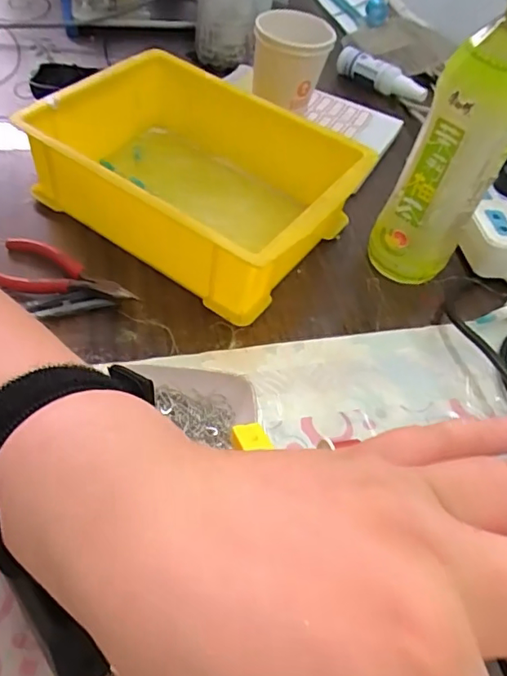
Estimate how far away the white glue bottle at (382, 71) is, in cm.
64.4
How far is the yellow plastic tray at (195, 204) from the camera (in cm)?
45.7
